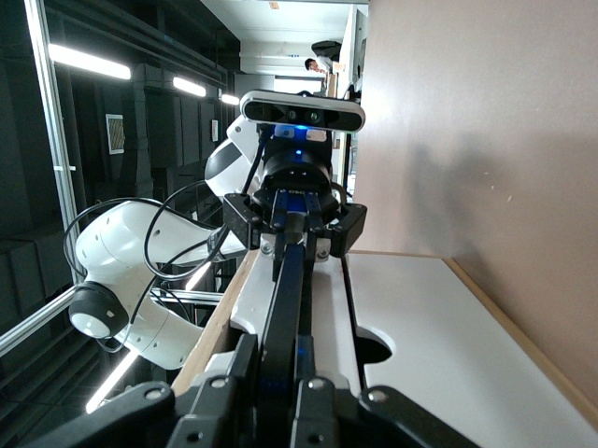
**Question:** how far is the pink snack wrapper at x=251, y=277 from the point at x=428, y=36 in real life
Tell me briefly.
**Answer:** I don't see a pink snack wrapper.

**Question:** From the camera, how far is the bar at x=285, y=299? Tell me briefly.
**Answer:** 17.7 cm, roughly.

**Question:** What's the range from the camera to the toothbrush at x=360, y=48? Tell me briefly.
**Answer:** I can't see the toothbrush here.

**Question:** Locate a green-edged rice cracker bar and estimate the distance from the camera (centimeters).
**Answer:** This photo doesn't show any green-edged rice cracker bar.

